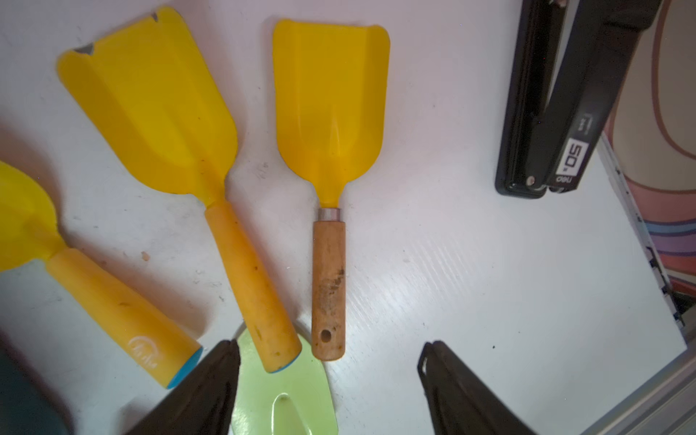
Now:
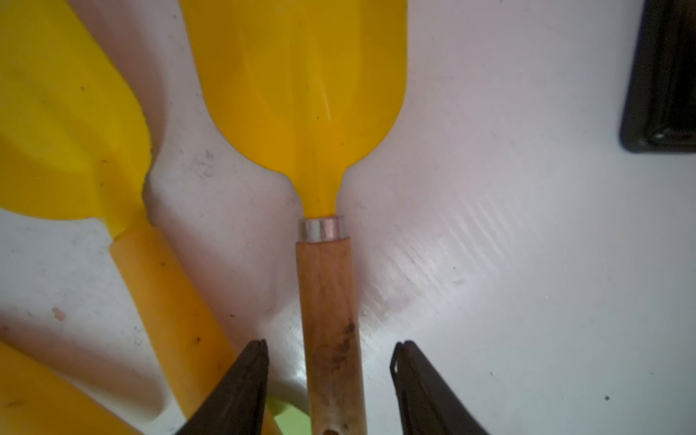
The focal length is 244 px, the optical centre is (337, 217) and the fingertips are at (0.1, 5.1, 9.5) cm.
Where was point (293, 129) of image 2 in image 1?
[320, 158]
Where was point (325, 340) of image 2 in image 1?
[327, 276]
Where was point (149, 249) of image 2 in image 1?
[226, 215]
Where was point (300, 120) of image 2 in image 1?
[324, 154]
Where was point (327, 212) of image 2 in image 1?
[333, 205]
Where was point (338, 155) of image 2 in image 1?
[342, 175]
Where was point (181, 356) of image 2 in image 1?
[247, 276]
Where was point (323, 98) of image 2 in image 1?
[338, 144]
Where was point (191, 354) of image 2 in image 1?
[252, 275]
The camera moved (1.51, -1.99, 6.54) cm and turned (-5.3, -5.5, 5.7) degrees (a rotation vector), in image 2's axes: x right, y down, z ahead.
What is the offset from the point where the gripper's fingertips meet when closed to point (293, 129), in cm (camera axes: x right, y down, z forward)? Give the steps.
Same point in image 1: (320, 158)
Lens distortion: small
Corrected for the turn = (320, 158) rotated by (5.3, 5.5, -5.7) degrees = (336, 135)
Disparity in x = 336 − 293 = 43 px
Pixels from centre = 336 − 337 = -1 px
Depth = (focal length × move right − pixels from centre × move ahead) / disparity = (244 × 1.51 − (-1) × 6.54) / 43 = (368.44 − (-6.54)) / 43 = 374.98 / 43 = 8.7 cm
Right of the camera ≈ -1.5 cm
Down from the camera ≈ -2.9 cm
Offset = (right, down, depth) − fingertips = (-1.5, -2.9, 8.7) − (0.1, 5.1, 9.5) = (-1.6, -8.0, -0.8) cm
Would the fingertips close on that exact spot? no
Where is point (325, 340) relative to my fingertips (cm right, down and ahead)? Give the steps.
Same point in image 1: (327, 276)
Lens distortion: small
Corrected for the turn = (327, 276) rotated by (5.3, 5.5, -5.7) degrees = (355, 252)
Disparity in y = 252 − 340 = -88 px
Pixels from centre = 252 − 217 = 35 px
Depth = (focal length × move down − pixels from centre × move ahead) / disparity = (244 × (-1.99) − 35 × 6.54) / (-88) = (-485.56 − 228.9) / (-88) = -714.46 / (-88) = 8.1 cm
Right of the camera ≈ -0.4 cm
Down from the camera ≈ 3.8 cm
Offset = (right, down, depth) − fingertips = (-0.4, 3.8, 8.1) − (0.1, 5.1, 9.5) = (-0.5, -1.3, -1.4) cm
Would the fingertips close on that exact spot? maybe
